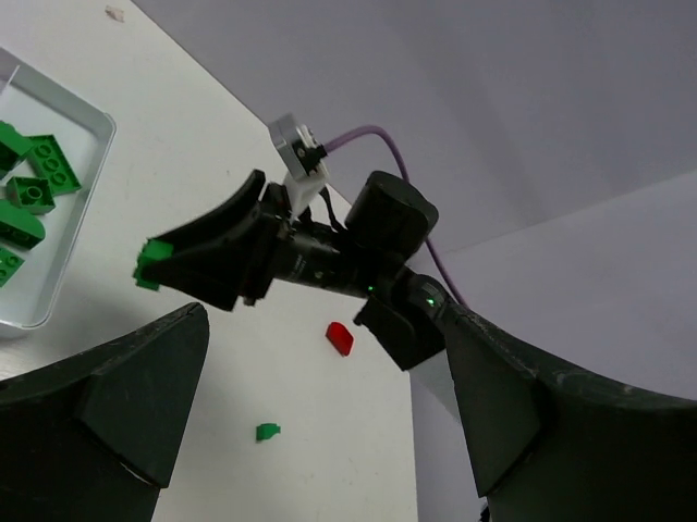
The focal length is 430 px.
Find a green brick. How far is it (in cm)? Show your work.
Position in the image: (47, 158)
Opposite edges: (33, 135), (67, 193)
Size in pixels = √((67 − 33)² + (193 − 135)²) = 67 px
True size ≈ 6.9 cm
Distance = focal length × true size ÷ size in pixels = 430 × 6.9 ÷ 67 = 44.3 cm
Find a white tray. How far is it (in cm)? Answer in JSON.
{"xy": [37, 106], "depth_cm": 47.0}
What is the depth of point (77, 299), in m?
0.448
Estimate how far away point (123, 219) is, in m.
0.520
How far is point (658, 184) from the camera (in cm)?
91.1
